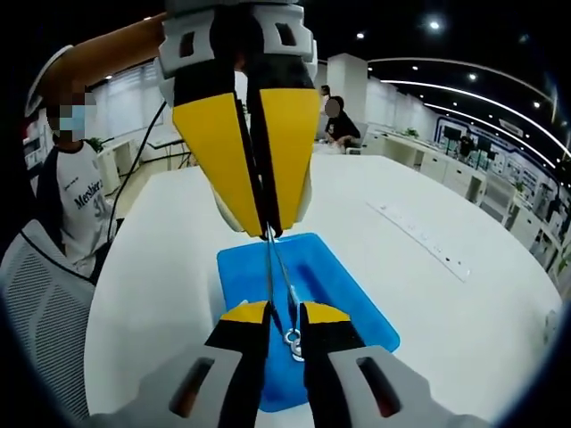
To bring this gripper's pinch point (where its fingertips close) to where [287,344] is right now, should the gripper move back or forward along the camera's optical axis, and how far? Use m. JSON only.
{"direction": "forward", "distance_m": 0.031}

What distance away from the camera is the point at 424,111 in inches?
166.24

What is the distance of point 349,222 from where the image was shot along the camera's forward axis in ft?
1.171

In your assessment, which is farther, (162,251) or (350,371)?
(162,251)

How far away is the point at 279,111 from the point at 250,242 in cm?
25.6

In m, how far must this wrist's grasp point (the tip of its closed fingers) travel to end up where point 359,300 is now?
0.075

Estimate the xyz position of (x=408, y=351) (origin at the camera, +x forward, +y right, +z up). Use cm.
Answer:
(13.7, 13.3, -14.8)

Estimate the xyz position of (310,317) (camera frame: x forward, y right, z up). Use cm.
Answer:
(8.4, 1.1, -5.0)

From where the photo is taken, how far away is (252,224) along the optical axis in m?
0.062

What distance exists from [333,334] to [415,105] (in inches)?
263.28

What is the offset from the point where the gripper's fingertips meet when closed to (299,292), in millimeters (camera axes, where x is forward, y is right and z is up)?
(89, 10, -28)

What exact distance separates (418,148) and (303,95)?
2977 mm

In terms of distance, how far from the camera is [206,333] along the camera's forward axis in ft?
0.523

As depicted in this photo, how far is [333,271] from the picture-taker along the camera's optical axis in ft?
0.645

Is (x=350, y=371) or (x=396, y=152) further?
(x=396, y=152)

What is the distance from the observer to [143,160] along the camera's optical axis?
3286 mm

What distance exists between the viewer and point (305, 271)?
24.1 cm

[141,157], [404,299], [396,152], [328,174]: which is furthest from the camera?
[141,157]

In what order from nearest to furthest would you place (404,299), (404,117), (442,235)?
1. (404,299)
2. (442,235)
3. (404,117)

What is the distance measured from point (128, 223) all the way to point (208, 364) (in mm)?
415

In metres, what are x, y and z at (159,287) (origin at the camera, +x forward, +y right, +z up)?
(0.197, -0.171, -0.093)

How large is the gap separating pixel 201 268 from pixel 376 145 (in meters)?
3.308

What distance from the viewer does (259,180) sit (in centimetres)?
6.4

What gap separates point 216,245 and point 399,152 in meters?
3.459

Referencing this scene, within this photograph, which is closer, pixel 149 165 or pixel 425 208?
pixel 425 208

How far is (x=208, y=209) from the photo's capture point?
374 mm

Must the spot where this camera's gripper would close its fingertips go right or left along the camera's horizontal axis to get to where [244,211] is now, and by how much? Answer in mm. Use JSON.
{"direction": "left", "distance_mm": 18}
